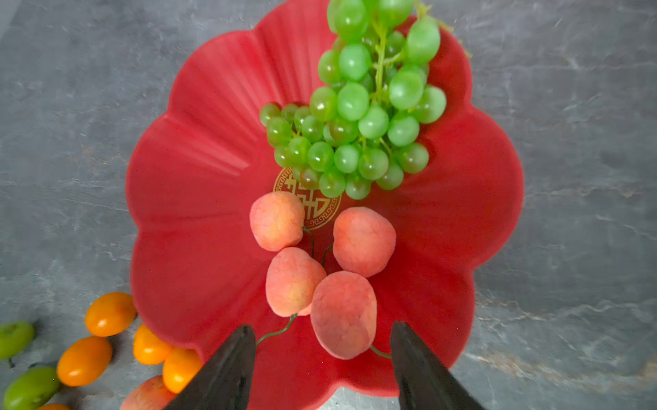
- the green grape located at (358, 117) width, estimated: 1.7cm
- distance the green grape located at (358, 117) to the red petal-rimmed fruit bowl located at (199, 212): 14.5cm
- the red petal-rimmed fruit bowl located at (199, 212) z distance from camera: 19.0cm
